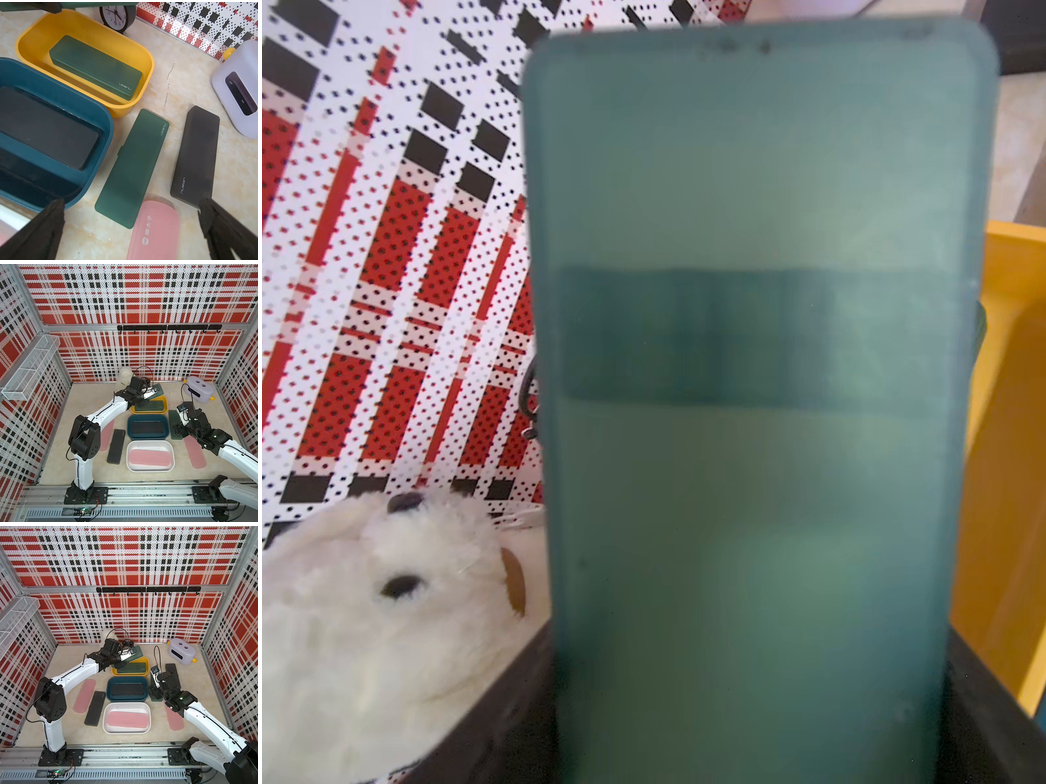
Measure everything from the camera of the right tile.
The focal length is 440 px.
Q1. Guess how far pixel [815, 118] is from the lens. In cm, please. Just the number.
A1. 5.9

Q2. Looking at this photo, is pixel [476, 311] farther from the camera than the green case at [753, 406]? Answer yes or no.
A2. Yes

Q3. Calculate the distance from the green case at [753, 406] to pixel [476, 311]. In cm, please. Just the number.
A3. 35.6

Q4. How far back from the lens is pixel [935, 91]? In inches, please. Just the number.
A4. 2.1

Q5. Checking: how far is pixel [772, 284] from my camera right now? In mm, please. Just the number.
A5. 65

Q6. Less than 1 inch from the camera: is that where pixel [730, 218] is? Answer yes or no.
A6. No

